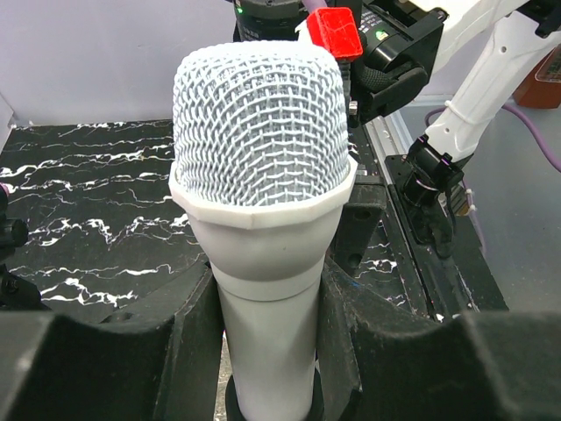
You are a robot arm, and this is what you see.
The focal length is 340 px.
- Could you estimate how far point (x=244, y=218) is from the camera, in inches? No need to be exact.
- 3 inches.
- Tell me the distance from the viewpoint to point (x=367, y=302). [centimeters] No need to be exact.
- 9 centimeters.
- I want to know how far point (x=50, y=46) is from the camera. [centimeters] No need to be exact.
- 61 centimeters.
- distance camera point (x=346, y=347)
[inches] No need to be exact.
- 3 inches.
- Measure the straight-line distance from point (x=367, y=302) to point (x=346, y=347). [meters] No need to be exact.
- 0.02 meters.
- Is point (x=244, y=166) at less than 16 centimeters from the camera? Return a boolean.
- True
